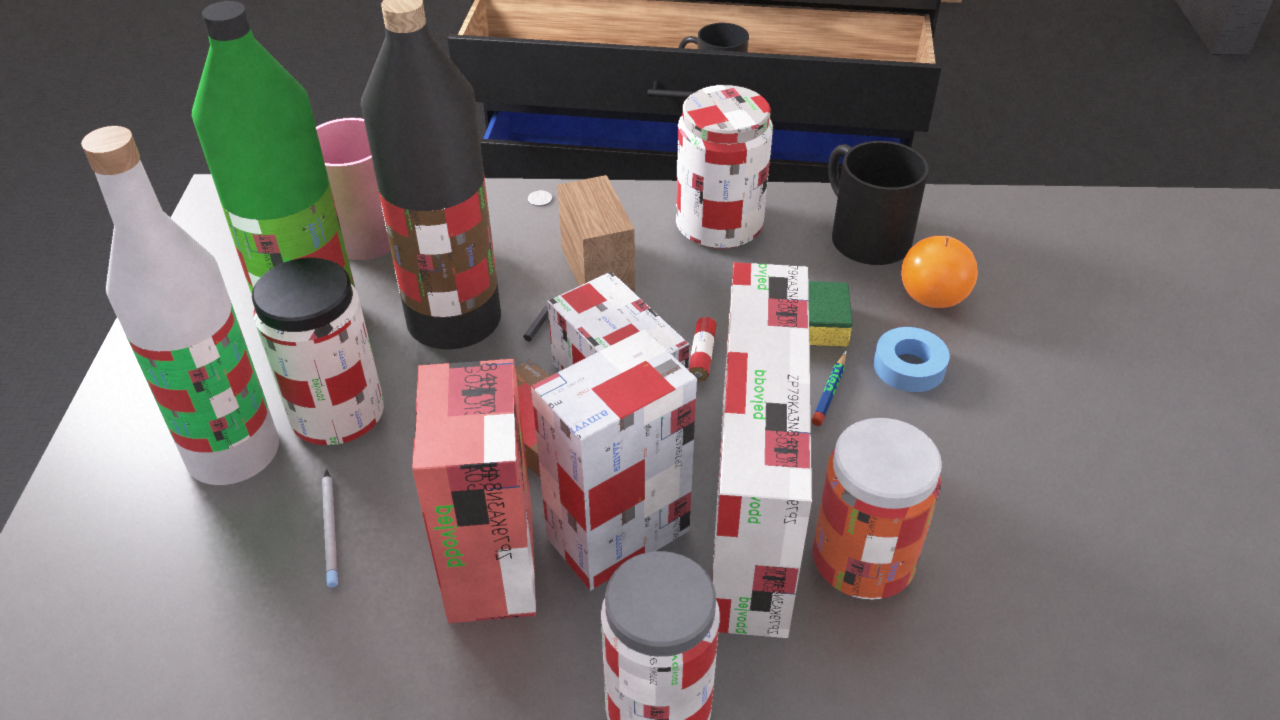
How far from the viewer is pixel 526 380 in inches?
36.28

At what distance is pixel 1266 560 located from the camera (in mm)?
828

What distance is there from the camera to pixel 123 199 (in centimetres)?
71.2

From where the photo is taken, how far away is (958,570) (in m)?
0.822

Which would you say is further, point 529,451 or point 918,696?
point 529,451

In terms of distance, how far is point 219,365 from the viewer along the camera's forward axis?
2.644ft

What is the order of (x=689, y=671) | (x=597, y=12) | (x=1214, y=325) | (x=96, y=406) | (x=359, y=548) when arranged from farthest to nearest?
(x=597, y=12) > (x=1214, y=325) > (x=96, y=406) > (x=359, y=548) > (x=689, y=671)

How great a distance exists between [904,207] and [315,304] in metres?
0.543

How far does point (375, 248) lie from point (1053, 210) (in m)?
0.691

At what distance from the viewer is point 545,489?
794 millimetres

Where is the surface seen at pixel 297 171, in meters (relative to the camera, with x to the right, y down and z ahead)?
(-0.269, -0.148, 0.861)

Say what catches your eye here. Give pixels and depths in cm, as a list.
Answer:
- box (763, 451): 69.8 cm
- jar (318, 350): 83.1 cm

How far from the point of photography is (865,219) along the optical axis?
1.041 m

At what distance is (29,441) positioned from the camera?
175.9cm

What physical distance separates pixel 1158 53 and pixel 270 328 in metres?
2.454

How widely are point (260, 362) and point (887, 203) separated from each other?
590 millimetres

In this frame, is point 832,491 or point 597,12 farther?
point 597,12

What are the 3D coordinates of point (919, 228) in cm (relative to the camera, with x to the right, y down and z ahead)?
(28.4, -13.4, 111.6)
